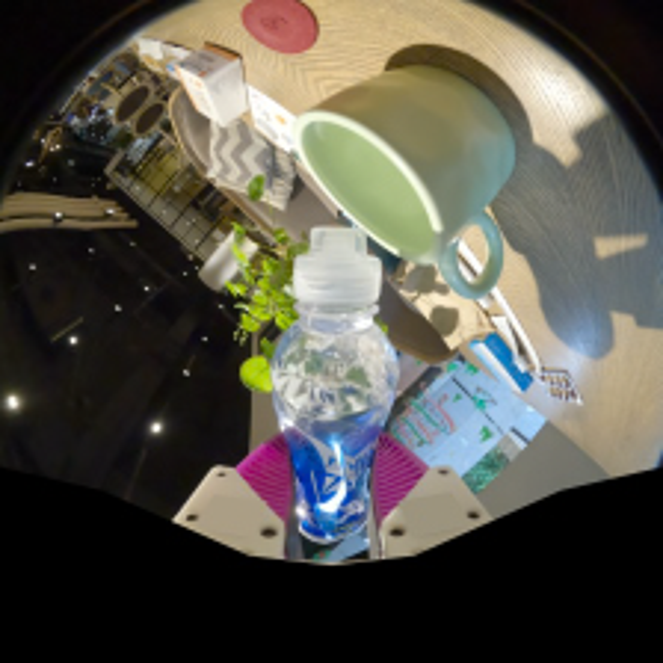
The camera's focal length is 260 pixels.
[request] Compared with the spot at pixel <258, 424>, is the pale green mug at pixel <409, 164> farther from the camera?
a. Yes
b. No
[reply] b
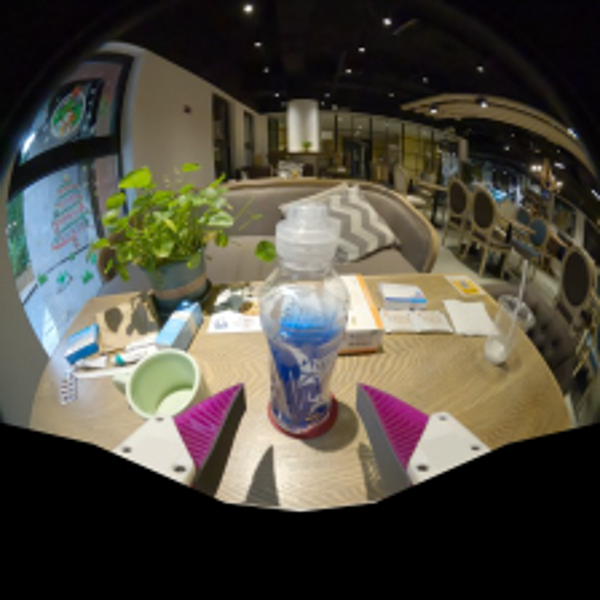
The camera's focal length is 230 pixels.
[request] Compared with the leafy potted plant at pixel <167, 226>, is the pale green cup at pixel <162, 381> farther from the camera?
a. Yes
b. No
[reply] b
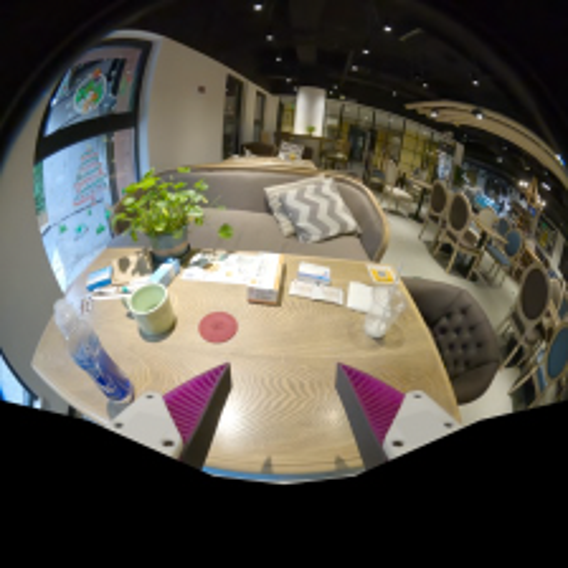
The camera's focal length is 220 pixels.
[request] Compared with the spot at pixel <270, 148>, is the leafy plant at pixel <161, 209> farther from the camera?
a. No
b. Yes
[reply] a
